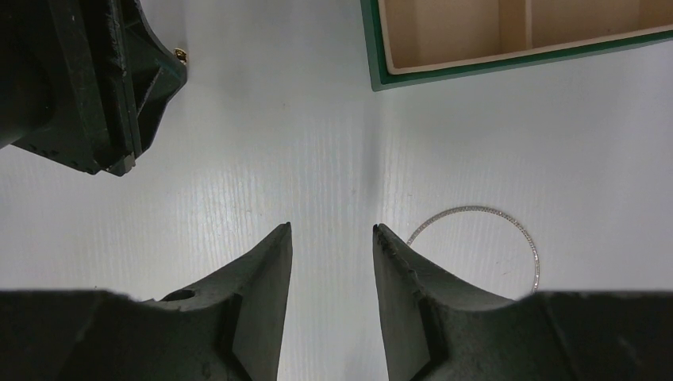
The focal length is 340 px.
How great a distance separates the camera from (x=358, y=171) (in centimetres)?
23.8

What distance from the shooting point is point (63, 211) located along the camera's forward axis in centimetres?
25.0

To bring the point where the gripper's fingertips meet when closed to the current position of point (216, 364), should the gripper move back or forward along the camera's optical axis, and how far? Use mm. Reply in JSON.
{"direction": "back", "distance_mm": 91}

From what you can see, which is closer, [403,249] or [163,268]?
[403,249]

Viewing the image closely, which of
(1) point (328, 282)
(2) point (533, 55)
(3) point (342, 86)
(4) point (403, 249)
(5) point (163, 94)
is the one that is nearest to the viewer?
(4) point (403, 249)

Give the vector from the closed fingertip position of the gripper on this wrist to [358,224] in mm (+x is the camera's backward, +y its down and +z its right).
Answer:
(-97, 7, 18)

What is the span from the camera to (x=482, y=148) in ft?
0.762

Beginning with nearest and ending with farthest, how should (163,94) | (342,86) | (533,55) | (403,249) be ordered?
1. (403,249)
2. (533,55)
3. (163,94)
4. (342,86)

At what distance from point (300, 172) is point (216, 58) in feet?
0.303

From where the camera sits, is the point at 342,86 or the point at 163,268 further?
the point at 163,268

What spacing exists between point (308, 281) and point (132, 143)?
15.3 cm

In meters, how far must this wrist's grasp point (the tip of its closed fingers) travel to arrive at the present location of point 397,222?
0.107

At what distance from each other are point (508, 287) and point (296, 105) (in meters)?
0.204

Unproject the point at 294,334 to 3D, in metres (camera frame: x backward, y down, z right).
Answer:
(-0.268, 0.112, -0.031)

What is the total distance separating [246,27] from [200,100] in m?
0.056

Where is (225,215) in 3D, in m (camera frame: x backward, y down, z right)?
(-0.247, 0.017, -0.079)

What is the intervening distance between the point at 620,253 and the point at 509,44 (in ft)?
0.573

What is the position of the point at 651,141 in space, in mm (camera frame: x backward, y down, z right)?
(-228, -34, 213)

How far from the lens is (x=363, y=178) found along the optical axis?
23.9 cm

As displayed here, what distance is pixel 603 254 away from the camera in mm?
248

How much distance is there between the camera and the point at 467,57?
216 mm

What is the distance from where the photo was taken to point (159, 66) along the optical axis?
186 millimetres

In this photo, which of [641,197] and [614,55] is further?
[641,197]

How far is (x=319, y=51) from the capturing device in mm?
221

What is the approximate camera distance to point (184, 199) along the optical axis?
9.65 inches

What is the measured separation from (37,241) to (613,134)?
0.418 m

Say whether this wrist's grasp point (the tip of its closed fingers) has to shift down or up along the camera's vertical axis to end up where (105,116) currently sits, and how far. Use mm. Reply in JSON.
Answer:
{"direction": "up", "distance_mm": 48}
